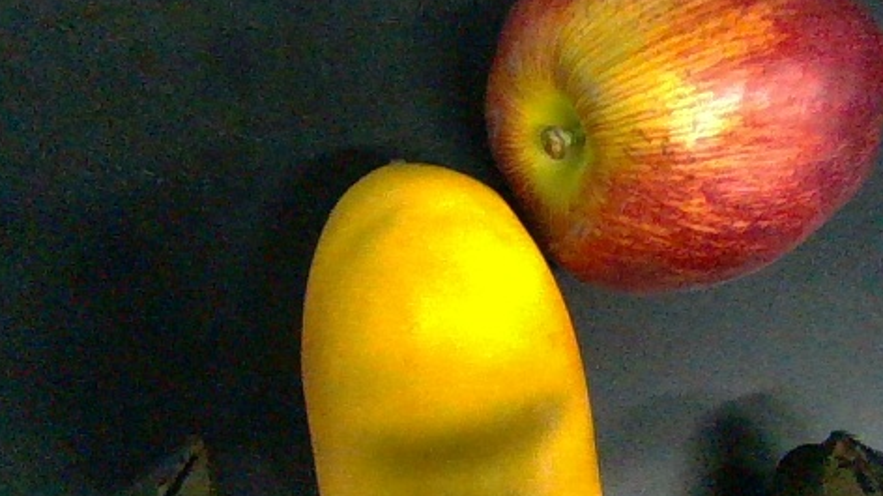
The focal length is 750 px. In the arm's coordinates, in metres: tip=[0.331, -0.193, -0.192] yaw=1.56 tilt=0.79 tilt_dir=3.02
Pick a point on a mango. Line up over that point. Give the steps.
Mango: pixel (453, 452)
Spot straight below the gripper: (478, 461)
Offset right in the picture ≈ -0.004 m
Offset up in the picture ≈ 0.001 m
Picture right, in the arm's axes = (cos(yaw), sin(yaw)) = (cos(1.56), sin(1.56)) = (0.011, 1.000)
Picture up, in the arm's axes = (-sin(yaw), cos(yaw)) = (-1.000, 0.011)
Move = offset right · picture right + offset up · picture up = -0.004 · (0.011, 1.000) + 0.001 · (-1.000, 0.011) = (-0.001, -0.004) m
New position = tip + move = (0.331, -0.193) + (-0.001, -0.004) = (0.330, -0.197) m
Distance to move = √((-0.001)² + (-0.004)²) = 0.004 m
Lined up to begin with (within 0.02 m)? 0.004 < 0.02, so yes
